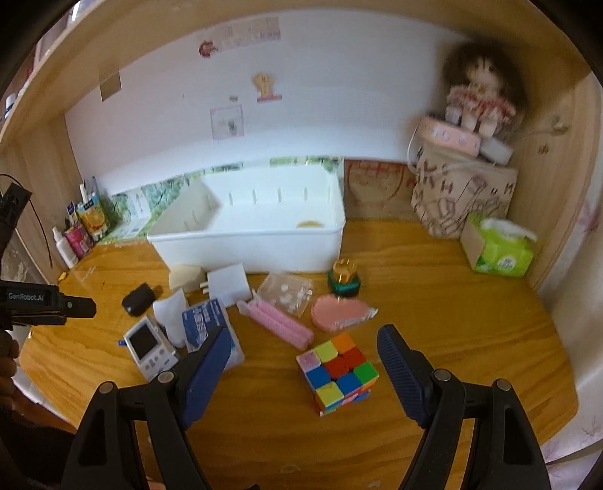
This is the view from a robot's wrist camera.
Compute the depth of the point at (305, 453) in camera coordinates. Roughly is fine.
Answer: 17 centimetres
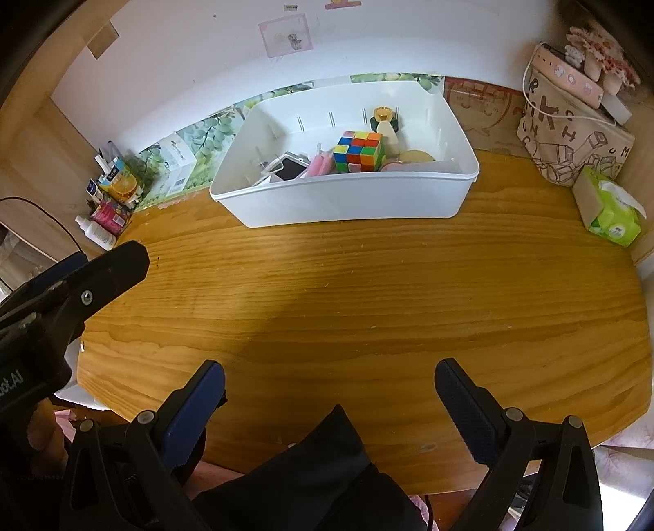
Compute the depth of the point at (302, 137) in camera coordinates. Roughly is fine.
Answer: 40 centimetres
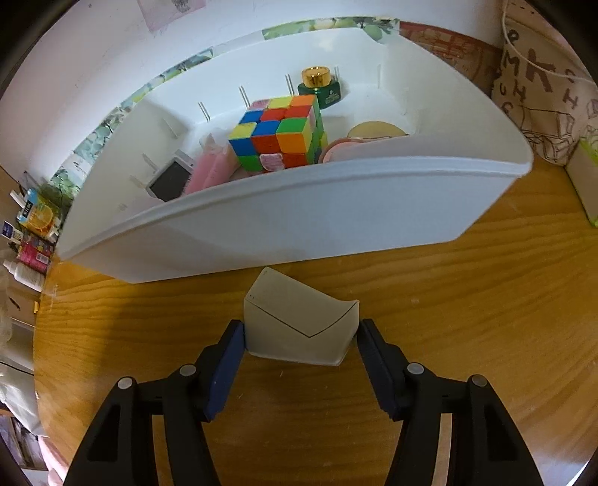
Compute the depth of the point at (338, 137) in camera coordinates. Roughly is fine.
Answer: 19 centimetres
